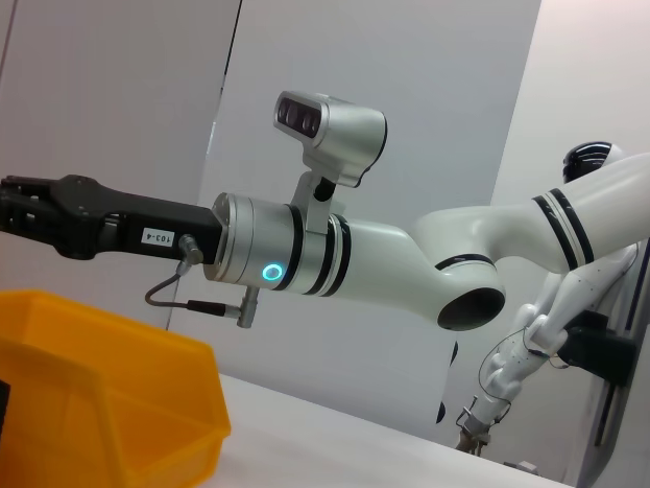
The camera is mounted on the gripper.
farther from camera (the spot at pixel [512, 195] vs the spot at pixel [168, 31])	The spot at pixel [512, 195]
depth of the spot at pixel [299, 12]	88 centimeters
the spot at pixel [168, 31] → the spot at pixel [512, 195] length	193 centimeters
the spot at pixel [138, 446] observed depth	52 centimeters
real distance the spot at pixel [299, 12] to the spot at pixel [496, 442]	204 centimeters
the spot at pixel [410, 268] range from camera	51 centimeters
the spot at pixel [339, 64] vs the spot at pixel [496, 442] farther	The spot at pixel [496, 442]
